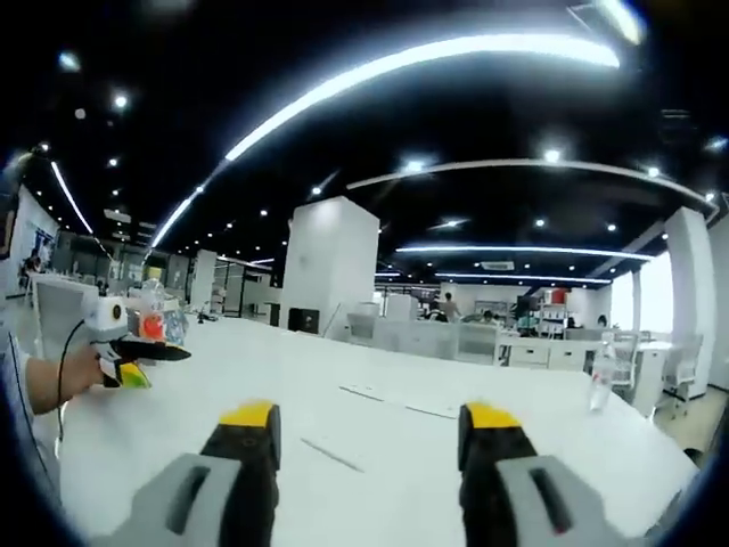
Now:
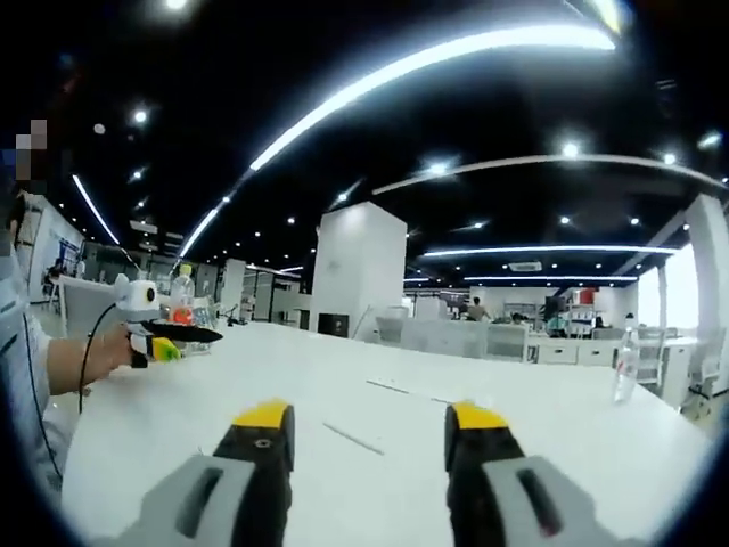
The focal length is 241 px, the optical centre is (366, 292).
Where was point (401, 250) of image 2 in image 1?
[373, 245]
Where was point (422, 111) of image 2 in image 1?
[404, 108]
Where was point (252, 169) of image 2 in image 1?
[227, 159]
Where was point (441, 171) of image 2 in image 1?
[418, 169]
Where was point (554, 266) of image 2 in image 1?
[526, 266]
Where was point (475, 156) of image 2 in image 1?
[454, 156]
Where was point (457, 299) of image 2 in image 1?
[428, 295]
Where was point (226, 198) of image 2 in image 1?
[199, 189]
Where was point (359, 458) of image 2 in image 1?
[338, 478]
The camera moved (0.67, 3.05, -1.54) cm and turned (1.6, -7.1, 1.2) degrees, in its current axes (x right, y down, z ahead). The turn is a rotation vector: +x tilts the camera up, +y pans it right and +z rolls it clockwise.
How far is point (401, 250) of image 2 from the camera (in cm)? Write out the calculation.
Same point in image 1: (373, 245)
Lens distortion: small
Without the rotation = (373, 245) rotated by (-1.6, 7.1, -1.2) degrees = (402, 251)
Parallax in x = 402 − 401 = 1 px, too small to triangulate
Estimated depth ≈ 389.9 cm
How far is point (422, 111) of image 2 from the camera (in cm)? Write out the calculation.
Same point in image 1: (404, 108)
Lens distortion: too large to triangulate
Estimated depth ≈ 185.3 cm
